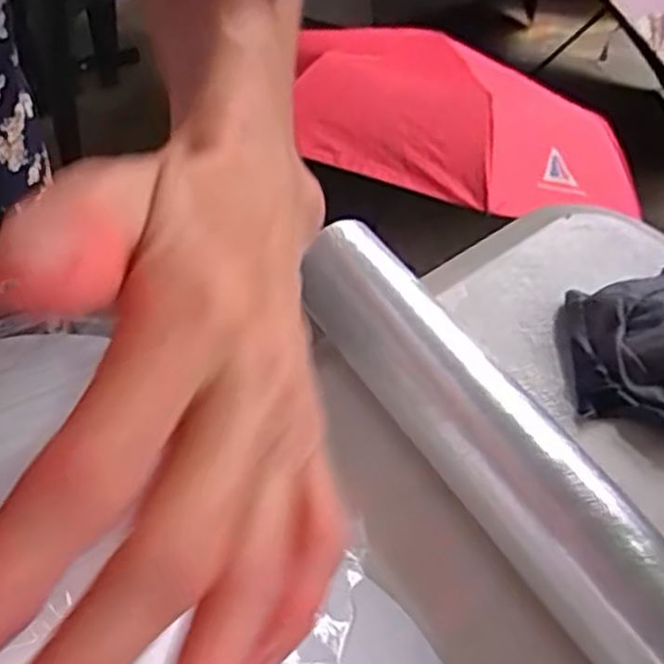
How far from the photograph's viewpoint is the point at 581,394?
35.3cm

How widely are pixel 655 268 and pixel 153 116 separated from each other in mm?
1737

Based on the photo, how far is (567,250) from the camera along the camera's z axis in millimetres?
436

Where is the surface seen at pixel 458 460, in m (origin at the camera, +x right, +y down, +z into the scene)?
(0.049, 0.054, 0.291)

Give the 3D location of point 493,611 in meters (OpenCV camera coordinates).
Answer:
(0.061, 0.108, 0.267)

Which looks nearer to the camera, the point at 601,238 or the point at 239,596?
the point at 239,596

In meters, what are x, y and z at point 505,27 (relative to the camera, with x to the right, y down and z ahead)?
(0.429, -0.759, 2.186)

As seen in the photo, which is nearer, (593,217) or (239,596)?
(239,596)

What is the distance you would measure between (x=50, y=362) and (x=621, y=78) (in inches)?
85.23

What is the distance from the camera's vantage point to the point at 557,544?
26.2 cm

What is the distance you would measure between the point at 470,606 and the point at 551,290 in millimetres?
197

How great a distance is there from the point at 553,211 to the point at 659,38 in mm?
1109

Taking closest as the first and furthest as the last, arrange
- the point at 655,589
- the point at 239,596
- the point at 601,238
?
the point at 239,596 → the point at 655,589 → the point at 601,238

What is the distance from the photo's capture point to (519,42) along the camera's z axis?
2270mm

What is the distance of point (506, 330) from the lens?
386 millimetres

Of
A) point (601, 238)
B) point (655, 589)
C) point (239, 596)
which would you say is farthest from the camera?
point (601, 238)

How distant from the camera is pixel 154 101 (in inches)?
76.77

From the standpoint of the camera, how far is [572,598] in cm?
25.4

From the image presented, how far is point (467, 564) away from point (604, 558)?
0.049m

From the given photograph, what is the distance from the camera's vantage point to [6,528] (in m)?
0.109

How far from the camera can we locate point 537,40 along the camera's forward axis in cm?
233.0
